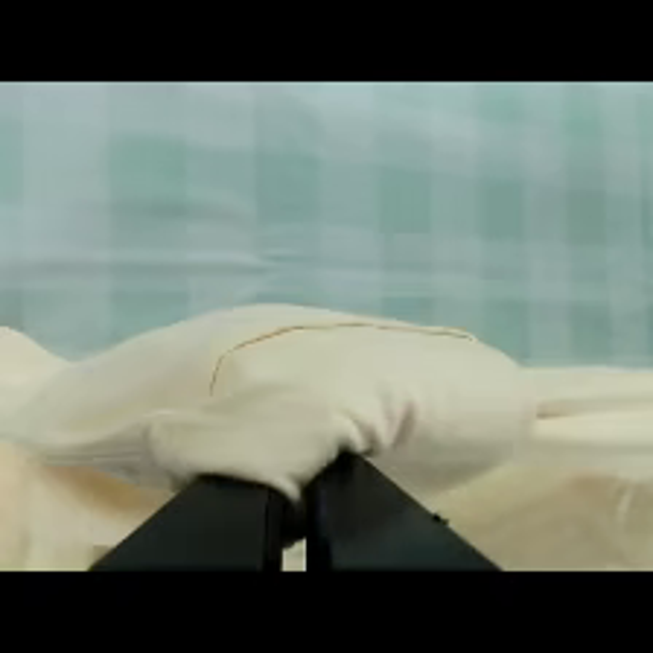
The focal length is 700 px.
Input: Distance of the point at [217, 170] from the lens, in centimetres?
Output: Around 36 centimetres
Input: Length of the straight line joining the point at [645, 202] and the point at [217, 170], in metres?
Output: Around 0.33 metres
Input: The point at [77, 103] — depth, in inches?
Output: Around 13 inches
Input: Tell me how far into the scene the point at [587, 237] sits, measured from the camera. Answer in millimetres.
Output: Around 479 millimetres
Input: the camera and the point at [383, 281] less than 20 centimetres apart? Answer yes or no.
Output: No
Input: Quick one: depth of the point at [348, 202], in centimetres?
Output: Around 40 centimetres
